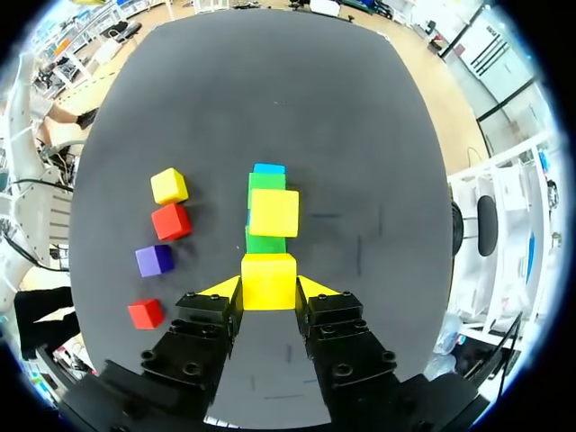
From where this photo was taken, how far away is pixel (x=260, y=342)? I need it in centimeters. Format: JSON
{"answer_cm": 19}
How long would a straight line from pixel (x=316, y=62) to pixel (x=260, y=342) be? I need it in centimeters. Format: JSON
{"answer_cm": 43}
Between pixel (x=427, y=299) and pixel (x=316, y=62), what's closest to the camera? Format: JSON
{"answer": "pixel (x=427, y=299)"}
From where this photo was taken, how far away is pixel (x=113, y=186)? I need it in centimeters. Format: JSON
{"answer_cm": 20}
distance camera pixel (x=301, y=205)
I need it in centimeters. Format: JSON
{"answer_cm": 21}
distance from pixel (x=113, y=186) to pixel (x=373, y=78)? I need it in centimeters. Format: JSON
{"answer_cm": 47}
